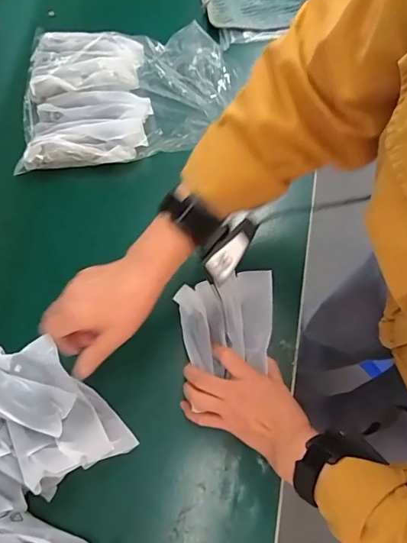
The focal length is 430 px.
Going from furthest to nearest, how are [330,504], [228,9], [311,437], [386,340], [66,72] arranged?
[228,9] > [66,72] > [386,340] > [311,437] > [330,504]

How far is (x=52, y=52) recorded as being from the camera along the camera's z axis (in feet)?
2.112

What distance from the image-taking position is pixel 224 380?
1.522 feet

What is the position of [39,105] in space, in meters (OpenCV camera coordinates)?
(-0.231, -0.230, 0.626)

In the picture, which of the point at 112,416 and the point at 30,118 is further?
the point at 30,118

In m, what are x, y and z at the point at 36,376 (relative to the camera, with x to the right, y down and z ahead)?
(-0.188, 0.119, 0.474)

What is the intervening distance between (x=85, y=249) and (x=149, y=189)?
13.1cm

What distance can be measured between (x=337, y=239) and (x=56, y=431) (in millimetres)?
772

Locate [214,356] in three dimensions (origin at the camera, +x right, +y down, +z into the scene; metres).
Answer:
(0.012, 0.099, 0.494)

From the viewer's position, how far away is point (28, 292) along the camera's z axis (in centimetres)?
63.0

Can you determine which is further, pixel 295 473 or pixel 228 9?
pixel 228 9

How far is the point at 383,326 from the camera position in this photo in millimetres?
484

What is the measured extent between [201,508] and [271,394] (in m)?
0.150

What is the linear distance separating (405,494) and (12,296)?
0.541 meters

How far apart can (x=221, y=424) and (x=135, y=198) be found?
0.359 meters

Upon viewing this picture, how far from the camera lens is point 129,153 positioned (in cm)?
59.2

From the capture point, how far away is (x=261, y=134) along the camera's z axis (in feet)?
1.237

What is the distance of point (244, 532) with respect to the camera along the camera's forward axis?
45.1cm

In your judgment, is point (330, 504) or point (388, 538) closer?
point (388, 538)

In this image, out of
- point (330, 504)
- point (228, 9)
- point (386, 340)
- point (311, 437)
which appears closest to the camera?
point (330, 504)

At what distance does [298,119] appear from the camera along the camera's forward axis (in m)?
0.370

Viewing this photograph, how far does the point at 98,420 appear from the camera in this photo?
1.567 feet

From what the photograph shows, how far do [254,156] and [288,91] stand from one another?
0.056 metres
